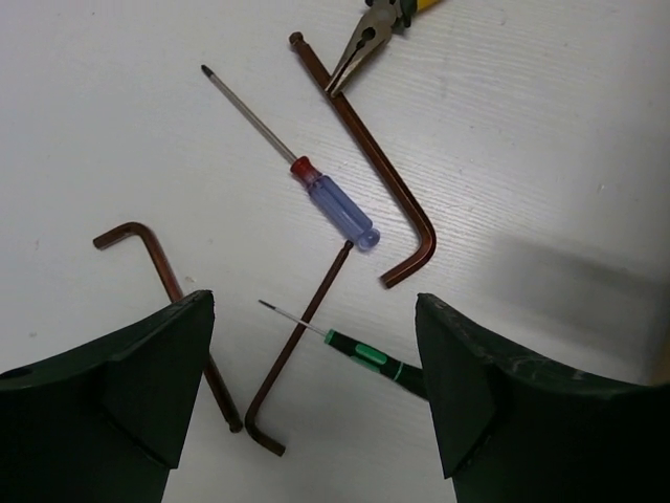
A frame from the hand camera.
> Cropping in from just one edge, from which edge, bottom or top, would the blue-red screwdriver at column 333, row 199 survive longer than the yellow-handled pliers at column 364, row 44?
top
> Which of the yellow-handled pliers at column 364, row 44 or the blue-red screwdriver at column 333, row 199 has the larger y coordinate if y increases downward in the image?
the blue-red screwdriver
